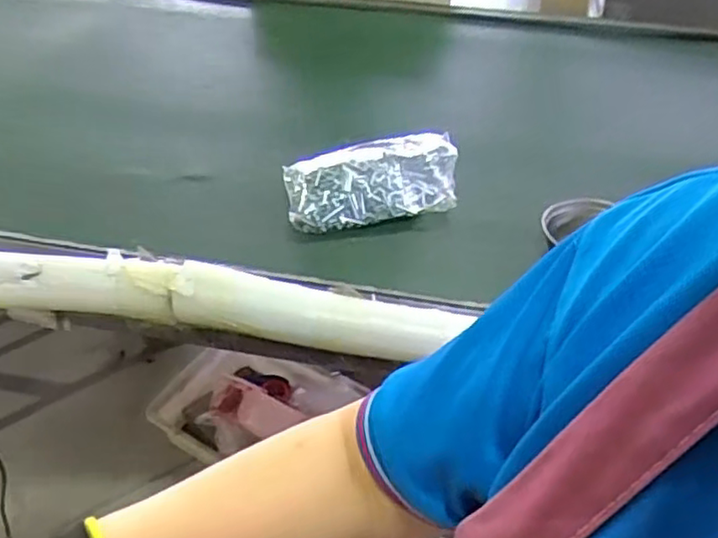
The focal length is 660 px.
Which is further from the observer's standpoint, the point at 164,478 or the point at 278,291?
the point at 164,478

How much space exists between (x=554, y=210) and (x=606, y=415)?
764 millimetres

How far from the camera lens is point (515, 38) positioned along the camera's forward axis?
148.1 cm

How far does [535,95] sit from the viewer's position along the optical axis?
1372 mm

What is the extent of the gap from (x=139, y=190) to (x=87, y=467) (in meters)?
0.966

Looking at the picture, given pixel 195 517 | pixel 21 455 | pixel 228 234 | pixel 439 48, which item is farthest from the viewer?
pixel 21 455

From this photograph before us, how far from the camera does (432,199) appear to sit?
3.460ft

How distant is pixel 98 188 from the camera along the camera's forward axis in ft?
3.618

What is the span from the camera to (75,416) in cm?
178.7

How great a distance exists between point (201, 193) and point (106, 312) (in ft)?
0.997

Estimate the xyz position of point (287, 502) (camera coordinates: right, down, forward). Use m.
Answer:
(-0.040, 0.131, 0.372)

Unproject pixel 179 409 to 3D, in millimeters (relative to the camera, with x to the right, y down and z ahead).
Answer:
(-489, 384, 1808)

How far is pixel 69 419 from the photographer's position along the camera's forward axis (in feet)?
5.805

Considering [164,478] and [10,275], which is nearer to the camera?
[10,275]

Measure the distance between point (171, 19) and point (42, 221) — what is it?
83.7 centimetres

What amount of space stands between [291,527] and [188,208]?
0.837 meters

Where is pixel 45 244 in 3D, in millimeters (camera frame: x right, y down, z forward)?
(-446, -35, 941)

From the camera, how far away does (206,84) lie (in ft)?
5.018

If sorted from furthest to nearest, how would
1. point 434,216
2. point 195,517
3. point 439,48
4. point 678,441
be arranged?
point 439,48, point 434,216, point 195,517, point 678,441

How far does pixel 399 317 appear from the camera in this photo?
835 mm

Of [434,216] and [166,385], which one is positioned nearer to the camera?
[434,216]

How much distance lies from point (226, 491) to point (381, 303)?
495 millimetres

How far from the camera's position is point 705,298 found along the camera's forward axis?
222 millimetres
